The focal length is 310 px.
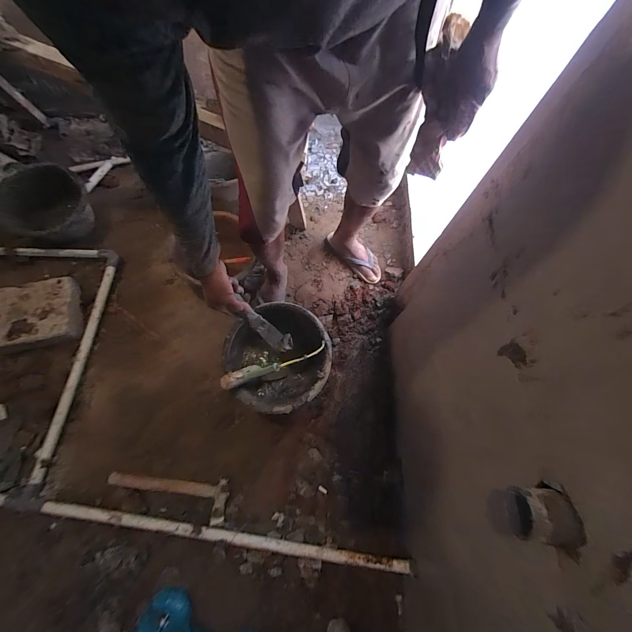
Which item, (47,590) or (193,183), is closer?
(193,183)

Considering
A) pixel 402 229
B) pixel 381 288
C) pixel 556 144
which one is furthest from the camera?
pixel 402 229

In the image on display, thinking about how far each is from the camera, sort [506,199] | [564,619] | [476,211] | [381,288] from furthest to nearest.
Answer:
[381,288] > [476,211] > [506,199] > [564,619]

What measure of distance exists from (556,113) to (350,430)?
828mm

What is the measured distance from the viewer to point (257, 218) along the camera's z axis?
0.636m

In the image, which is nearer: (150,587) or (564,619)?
(564,619)

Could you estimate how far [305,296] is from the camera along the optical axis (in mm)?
1090

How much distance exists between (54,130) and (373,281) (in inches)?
58.50

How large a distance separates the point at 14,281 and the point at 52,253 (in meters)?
0.240

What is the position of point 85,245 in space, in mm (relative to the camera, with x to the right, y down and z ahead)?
(-795, -242, 1077)

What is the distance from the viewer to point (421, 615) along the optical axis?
29.73 inches

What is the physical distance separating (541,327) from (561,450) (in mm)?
155

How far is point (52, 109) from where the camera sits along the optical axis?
4.313 feet

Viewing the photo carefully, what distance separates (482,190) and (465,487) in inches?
21.96

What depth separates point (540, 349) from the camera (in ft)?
1.387

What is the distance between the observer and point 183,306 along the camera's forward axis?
107.3 centimetres

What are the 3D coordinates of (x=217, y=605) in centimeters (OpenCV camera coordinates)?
(-24.5, 71.8, 77.2)

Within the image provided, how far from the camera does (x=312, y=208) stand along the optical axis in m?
1.285

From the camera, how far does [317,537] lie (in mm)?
831

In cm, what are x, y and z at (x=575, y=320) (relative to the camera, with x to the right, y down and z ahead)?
(31.1, 0.5, 37.3)

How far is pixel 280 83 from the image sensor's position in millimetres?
494

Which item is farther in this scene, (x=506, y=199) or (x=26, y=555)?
(x=26, y=555)

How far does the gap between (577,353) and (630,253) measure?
0.398 feet
